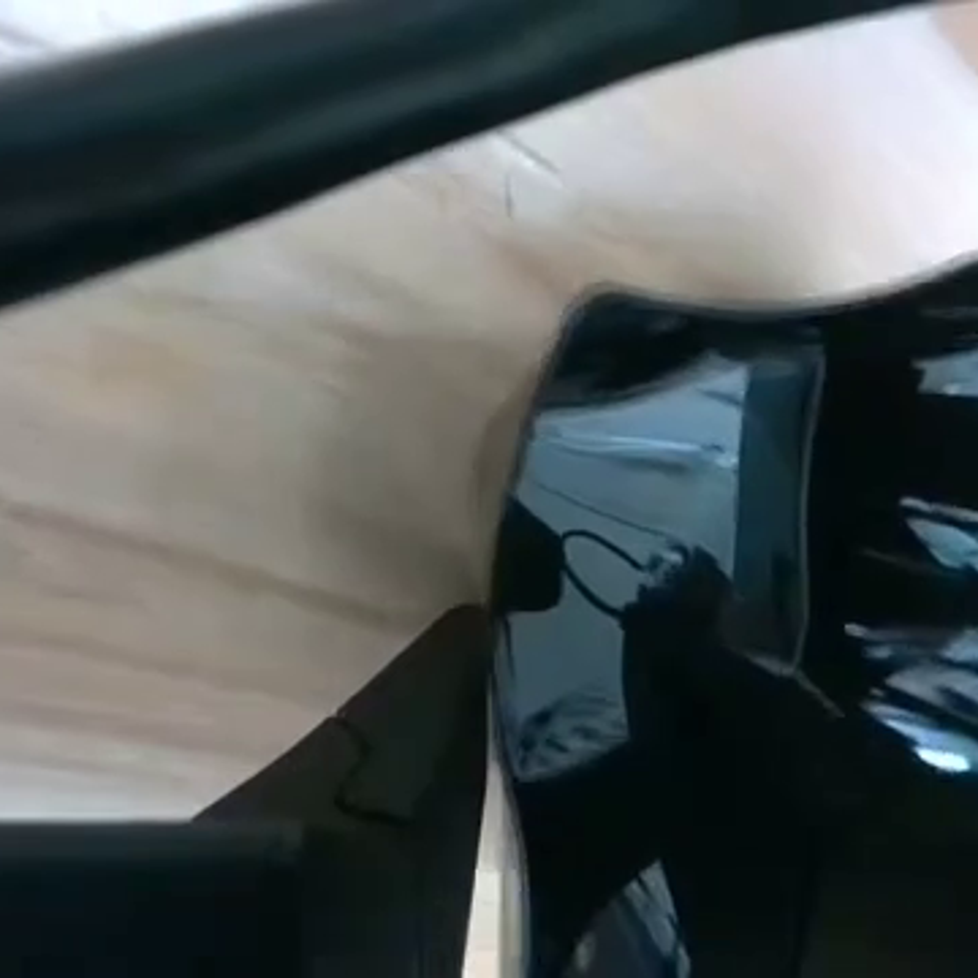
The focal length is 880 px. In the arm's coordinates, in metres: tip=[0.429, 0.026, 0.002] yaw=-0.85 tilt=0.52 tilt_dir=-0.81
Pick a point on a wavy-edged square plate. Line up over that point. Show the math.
Wavy-edged square plate: at (832, 544)
Spot straight below the gripper: (562, 652)
Offset right in the image ≈ 0.038 m
Offset up in the image ≈ 0.010 m
Image right, in the arm's axes = (cos(yaw), sin(yaw)) = (cos(-0.85), sin(-0.85)) = (0.660, -0.751)
Image up, in the arm's axes = (-sin(yaw), cos(yaw)) = (0.751, 0.660)
Move = offset right × image right + offset up × image up = 0.038 × (0.660, -0.751) + 0.010 × (0.751, 0.660) = (0.033, -0.022) m
Target = tip + move = (0.429, 0.026) + (0.033, -0.022) = (0.462, 0.004) m
Length of the move = √(0.033² + (-0.022)²) = 0.040 m
Lined up before the move (within 0.02 m)? 0.040 ≥ 0.02, so no
